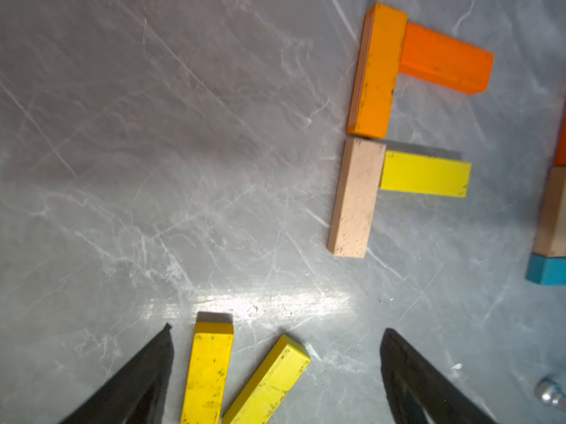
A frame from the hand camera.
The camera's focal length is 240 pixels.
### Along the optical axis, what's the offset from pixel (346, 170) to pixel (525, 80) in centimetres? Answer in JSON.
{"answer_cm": 4.2}

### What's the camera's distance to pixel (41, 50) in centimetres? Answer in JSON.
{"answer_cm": 13.9}

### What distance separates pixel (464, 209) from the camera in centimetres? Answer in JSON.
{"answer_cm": 23.7}

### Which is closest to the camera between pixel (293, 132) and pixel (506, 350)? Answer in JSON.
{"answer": "pixel (293, 132)"}

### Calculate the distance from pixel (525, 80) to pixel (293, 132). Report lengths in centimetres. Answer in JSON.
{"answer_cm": 23.8}

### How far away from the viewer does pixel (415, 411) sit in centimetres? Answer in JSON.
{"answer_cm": 8.2}

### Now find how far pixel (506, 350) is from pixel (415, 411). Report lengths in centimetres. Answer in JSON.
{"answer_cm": 31.1}

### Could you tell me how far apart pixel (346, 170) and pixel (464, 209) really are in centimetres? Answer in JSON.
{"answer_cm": 14.0}

